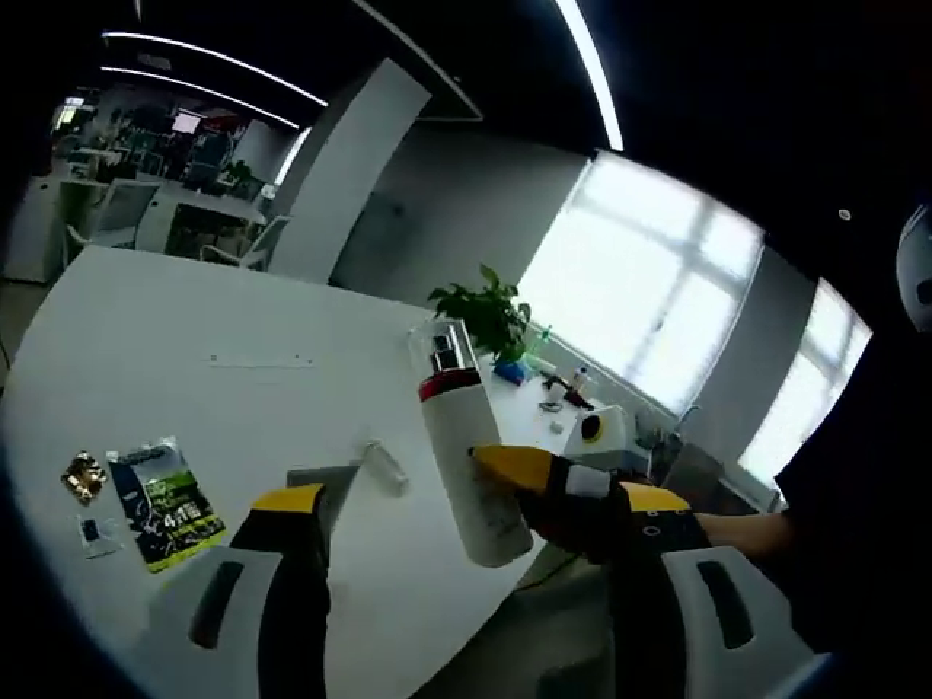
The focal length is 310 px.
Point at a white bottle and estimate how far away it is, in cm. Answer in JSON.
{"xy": [455, 401], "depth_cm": 17.9}
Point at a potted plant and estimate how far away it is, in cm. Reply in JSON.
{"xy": [497, 324], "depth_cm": 104.4}
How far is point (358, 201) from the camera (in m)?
2.775
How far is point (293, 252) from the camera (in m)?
2.552
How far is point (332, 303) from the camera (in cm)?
103.3
